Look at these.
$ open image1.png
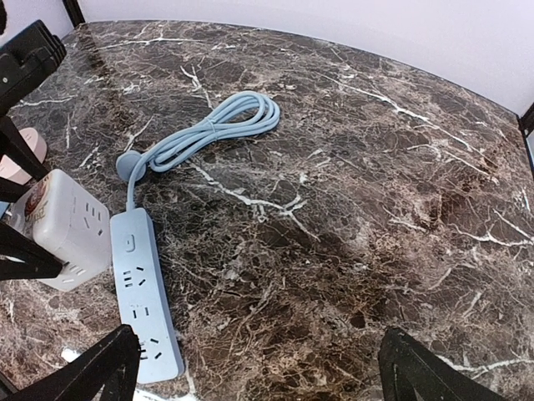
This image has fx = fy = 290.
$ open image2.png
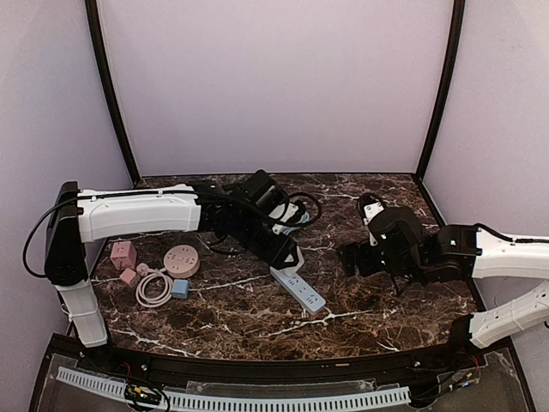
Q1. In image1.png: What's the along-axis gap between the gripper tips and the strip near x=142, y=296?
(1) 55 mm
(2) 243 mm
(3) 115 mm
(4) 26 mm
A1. 3

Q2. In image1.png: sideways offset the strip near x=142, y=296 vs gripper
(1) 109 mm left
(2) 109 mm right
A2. 1

